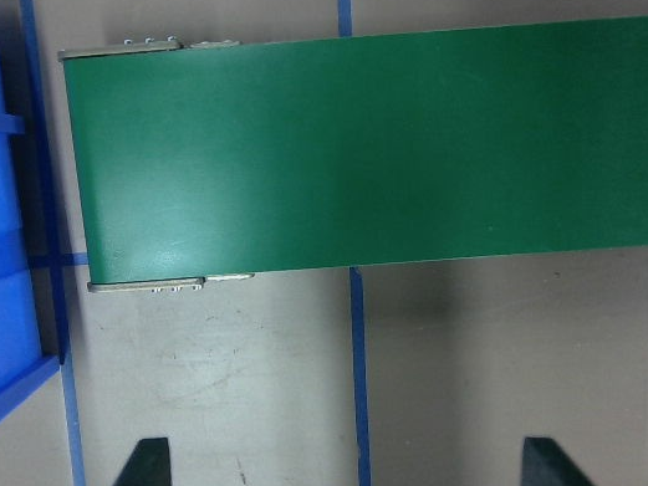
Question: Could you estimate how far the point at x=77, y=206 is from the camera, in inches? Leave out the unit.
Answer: 17.7

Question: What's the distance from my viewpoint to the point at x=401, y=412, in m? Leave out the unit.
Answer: 0.480

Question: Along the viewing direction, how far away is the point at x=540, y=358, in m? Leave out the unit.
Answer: 0.477

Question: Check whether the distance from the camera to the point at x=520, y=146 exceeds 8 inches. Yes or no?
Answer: yes

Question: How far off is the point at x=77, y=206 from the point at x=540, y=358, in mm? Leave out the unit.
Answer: 392

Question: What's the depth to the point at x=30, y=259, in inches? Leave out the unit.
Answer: 17.9

